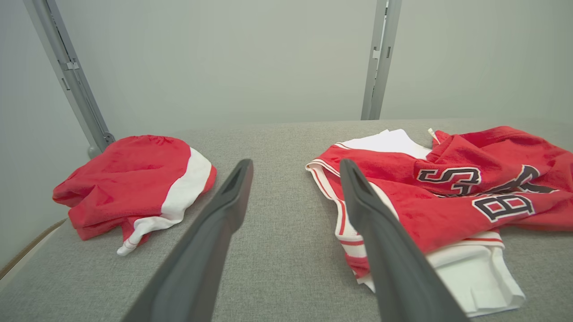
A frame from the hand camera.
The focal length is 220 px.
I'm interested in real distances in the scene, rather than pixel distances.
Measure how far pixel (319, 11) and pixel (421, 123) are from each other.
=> around 44.9 centimetres
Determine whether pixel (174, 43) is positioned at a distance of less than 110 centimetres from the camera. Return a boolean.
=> true
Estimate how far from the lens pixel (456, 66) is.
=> around 74.5 centimetres
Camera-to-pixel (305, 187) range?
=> around 29.8 centimetres
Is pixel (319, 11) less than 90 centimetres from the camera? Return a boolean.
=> true
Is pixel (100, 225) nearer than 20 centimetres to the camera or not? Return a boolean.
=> false
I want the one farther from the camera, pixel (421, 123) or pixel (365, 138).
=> pixel (421, 123)
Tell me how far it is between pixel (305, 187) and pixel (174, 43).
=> around 66.9 centimetres
